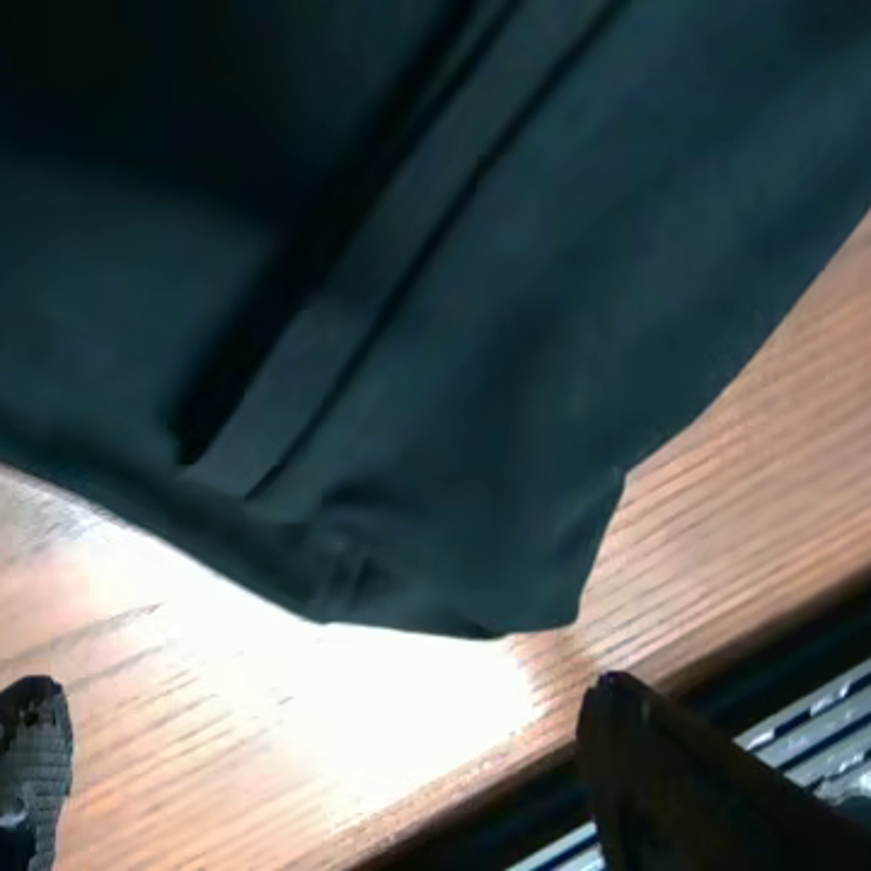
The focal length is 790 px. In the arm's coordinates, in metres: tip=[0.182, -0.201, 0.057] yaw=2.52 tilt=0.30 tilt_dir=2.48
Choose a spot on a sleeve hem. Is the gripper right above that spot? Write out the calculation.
Sleeve hem: at (347, 460)
Going straight down, the gripper lands at: (217, 457)
Offset right in the picture: about 0.027 m
Offset up in the picture: about -0.004 m
Picture right, in the arm's axes = (cos(yaw), sin(yaw)) = (cos(2.52), sin(2.52)) = (-0.813, 0.582)
Picture up, in the arm's axes = (-sin(yaw), cos(yaw)) = (-0.582, -0.813)
Move = offset right * picture right + offset up * picture up = 0.027 * (-0.813, 0.582) + (-0.004) * (-0.582, -0.813) = (-0.020, 0.019) m
Target = tip + move = (0.182, -0.201) + (-0.020, 0.019) = (0.162, -0.182) m
Distance to move = sqrt((-0.020)^2 + 0.019^2) = 0.028 m
Lined up (within 0.02 m)? 0.028 >= 0.02, so no
